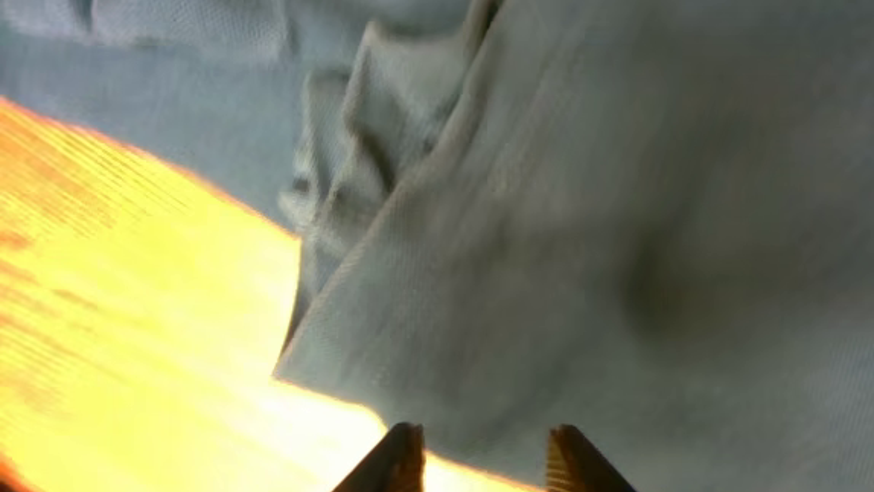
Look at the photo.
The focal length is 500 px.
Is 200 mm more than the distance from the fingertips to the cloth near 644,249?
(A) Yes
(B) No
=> A
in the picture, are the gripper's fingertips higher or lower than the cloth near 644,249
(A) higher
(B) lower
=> B
